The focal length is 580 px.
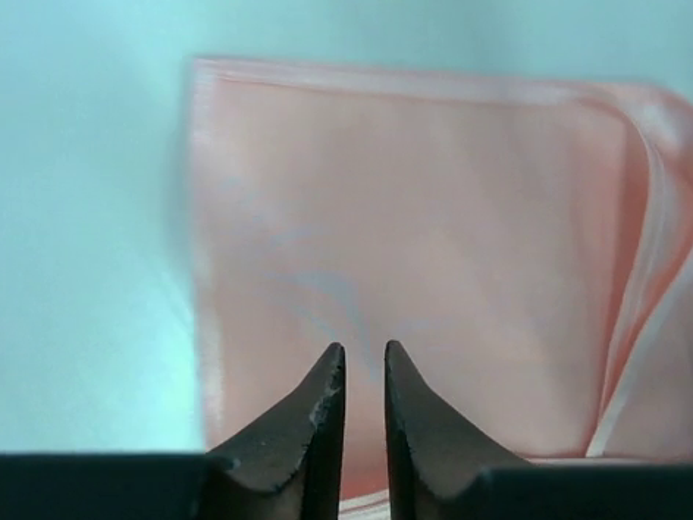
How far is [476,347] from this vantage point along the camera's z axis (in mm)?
239

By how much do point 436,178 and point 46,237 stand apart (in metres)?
0.15

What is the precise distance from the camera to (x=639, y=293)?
9.54 inches

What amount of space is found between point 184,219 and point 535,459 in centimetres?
18.0

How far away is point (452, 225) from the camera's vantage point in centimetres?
23.1

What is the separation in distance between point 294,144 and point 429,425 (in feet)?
0.50

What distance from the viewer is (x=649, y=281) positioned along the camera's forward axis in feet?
0.79

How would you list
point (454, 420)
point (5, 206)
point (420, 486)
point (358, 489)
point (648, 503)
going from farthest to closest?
point (358, 489), point (5, 206), point (454, 420), point (420, 486), point (648, 503)

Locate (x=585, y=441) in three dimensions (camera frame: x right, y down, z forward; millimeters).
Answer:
(106, 81, 250)

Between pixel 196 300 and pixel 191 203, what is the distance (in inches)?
1.48

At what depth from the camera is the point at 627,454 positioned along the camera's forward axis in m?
0.25

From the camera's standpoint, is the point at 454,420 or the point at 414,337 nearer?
the point at 454,420

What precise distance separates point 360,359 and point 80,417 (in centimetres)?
11.3

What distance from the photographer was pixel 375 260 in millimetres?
230

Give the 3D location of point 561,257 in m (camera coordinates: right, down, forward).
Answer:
(0.090, -0.001, 0.237)

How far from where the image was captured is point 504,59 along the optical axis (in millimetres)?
224

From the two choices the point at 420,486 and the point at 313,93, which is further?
the point at 313,93

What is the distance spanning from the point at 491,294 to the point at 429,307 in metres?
0.03

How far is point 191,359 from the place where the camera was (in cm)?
22.9

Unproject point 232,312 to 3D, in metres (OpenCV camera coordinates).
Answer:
(-0.045, 0.021, 0.228)

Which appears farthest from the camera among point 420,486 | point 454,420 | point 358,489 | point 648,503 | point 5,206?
point 358,489

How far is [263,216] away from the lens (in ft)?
0.74

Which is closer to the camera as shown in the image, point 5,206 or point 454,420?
point 454,420
